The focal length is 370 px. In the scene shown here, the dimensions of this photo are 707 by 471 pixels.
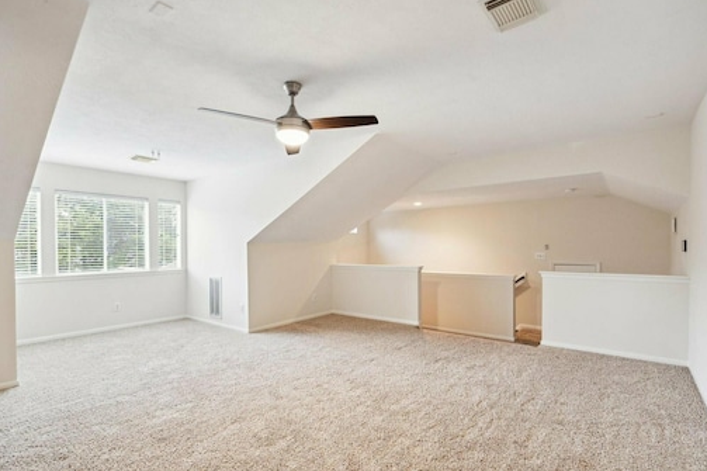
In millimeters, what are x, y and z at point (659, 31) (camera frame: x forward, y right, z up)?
(2238, 1781, 1179)

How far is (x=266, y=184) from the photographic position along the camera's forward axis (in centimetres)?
527

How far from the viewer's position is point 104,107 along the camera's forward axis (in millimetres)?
3258

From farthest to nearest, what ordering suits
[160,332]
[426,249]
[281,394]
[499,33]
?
[426,249]
[160,332]
[281,394]
[499,33]

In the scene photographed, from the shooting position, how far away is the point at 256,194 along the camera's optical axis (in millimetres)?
5394

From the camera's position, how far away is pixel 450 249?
27.7 feet

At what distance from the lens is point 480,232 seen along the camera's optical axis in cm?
805

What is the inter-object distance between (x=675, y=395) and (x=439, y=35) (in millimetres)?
3450

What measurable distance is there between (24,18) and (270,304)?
4451 millimetres

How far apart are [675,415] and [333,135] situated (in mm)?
3856

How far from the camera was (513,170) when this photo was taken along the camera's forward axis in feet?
16.0

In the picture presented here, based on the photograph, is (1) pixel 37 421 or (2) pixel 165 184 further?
(2) pixel 165 184

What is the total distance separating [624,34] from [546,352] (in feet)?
11.0

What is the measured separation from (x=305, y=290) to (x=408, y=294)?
176cm

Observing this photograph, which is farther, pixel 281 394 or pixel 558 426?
pixel 281 394

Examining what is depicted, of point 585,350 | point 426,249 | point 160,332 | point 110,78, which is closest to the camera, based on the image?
point 110,78

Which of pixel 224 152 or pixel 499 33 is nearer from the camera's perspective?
pixel 499 33

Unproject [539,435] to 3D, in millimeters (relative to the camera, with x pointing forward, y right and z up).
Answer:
(2514, 1272, -1371)

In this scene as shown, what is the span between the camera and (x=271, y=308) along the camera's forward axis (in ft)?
19.2

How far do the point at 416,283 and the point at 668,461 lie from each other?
3820 mm

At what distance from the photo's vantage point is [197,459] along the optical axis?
2.26 m

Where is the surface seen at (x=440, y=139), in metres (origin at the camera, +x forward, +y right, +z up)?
(4.35, 1.00, 1.09)

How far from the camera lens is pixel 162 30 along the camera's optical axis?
2.17 metres
